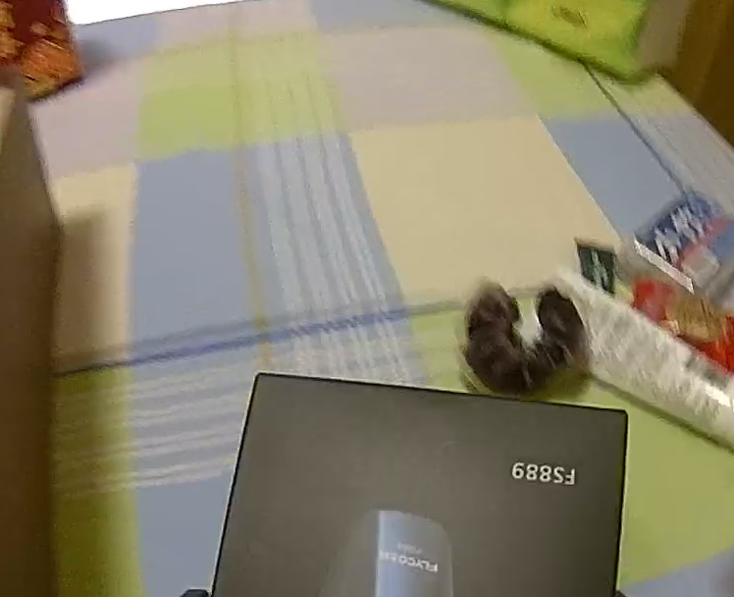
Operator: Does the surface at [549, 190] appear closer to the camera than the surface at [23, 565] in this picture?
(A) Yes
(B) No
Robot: (B) No
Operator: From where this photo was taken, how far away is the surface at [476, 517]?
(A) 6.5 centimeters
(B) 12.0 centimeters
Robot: (B) 12.0 centimeters
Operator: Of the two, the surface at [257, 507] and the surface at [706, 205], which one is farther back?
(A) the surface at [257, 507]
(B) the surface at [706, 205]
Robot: (B) the surface at [706, 205]
